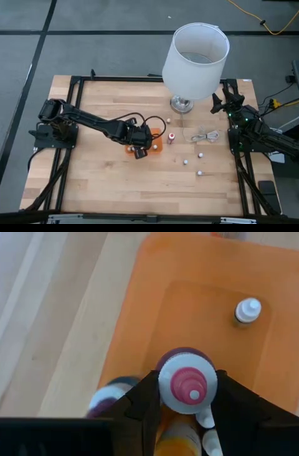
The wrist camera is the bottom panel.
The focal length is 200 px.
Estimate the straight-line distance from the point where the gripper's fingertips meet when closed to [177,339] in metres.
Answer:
0.099

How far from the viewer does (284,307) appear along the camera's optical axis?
18.3 cm

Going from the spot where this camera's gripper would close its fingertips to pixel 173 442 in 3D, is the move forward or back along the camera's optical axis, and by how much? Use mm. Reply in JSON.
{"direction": "forward", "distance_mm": 36}

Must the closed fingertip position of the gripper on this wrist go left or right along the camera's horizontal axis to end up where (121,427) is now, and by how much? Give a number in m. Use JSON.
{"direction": "left", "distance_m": 0.023}

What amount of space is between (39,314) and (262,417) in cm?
25.6

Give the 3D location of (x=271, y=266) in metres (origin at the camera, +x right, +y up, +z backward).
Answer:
(0.119, 0.076, -0.189)

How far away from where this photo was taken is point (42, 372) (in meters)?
0.237

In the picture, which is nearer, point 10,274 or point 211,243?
point 211,243

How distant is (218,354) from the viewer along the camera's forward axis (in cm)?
19.2

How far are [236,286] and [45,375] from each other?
0.229 m

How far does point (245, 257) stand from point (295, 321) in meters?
0.079

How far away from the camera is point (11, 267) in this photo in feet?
0.857

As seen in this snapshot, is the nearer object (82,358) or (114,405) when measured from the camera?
(114,405)

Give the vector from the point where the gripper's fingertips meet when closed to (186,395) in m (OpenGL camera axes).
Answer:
(-0.001, -0.002, 0.023)

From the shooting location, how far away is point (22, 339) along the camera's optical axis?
248mm

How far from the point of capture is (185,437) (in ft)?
0.498

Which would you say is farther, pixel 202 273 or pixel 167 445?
pixel 202 273

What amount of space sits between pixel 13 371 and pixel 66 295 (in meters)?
0.110

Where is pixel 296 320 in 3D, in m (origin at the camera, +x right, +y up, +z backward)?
(0.138, 0.023, -0.179)

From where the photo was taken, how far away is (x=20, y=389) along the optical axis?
24.2 cm

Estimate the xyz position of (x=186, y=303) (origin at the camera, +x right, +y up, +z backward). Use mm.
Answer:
(38, 42, -205)

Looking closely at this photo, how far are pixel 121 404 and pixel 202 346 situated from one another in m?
0.144

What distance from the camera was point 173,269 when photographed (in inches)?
8.33

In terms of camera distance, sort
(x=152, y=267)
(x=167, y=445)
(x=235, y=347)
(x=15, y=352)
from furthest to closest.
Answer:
(x=15, y=352), (x=152, y=267), (x=235, y=347), (x=167, y=445)

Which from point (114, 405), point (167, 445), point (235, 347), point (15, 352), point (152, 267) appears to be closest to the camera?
point (114, 405)

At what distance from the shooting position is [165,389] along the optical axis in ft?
0.297
